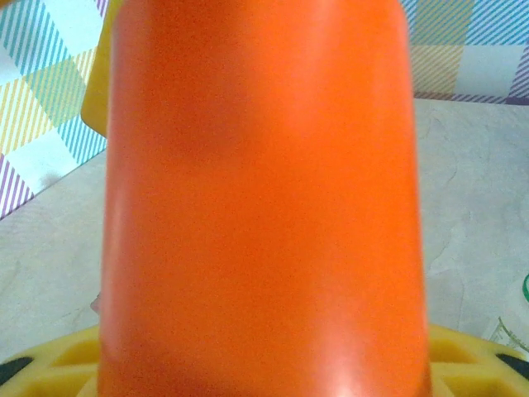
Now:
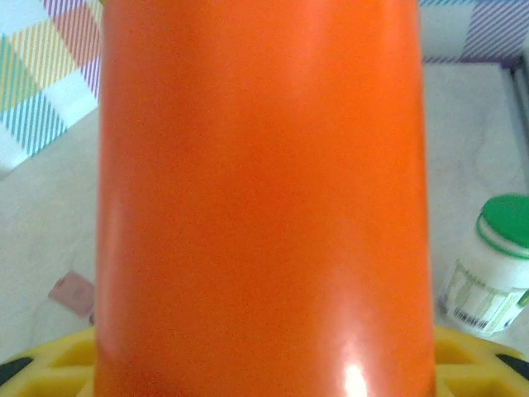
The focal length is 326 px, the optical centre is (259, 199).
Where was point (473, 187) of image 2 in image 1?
[516, 235]
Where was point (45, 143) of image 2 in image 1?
[93, 154]
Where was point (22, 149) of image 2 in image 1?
[73, 158]
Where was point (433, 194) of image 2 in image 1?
[473, 239]
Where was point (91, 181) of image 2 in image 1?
hidden
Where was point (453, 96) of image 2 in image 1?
[497, 137]
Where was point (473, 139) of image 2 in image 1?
[518, 184]
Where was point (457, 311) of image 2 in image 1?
hidden
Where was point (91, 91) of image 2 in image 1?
hidden
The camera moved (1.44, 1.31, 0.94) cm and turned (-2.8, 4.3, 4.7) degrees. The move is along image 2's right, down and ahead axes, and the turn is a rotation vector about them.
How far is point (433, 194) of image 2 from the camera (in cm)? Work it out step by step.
Match in image 1: (473, 239)
Lens distortion: small
Without the rotation = (473, 239) rotated by (2.8, -4.3, -4.7) degrees = (441, 206)
Disparity in y = 206 - 194 = 12 px
Pixels from centre = 206 - 199 = 7 px
Depth = (focal length × move down - pixels from centre × move ahead) / disparity = (326 × 1.31 - 7 × 0.94) / 12 = (427.06 - 6.58) / 12 = 420.48 / 12 = 35.0 cm
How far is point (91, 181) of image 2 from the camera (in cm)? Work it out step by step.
Match in image 1: hidden, so can't triangulate
Estimated depth ≈ 47.0 cm
